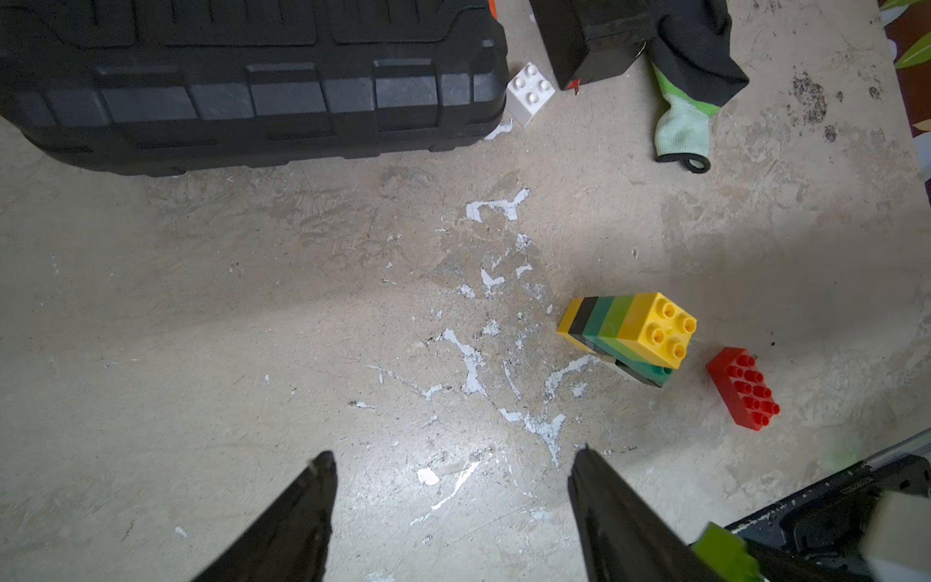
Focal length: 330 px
Could you estimate how far the half-built giraffe is from the camera?
A) 0.414 metres
B) 0.197 metres

B)

How far should the hand move laterally to line up with the half-built giraffe?
A) right by 0.101 metres
B) left by 0.101 metres

A)

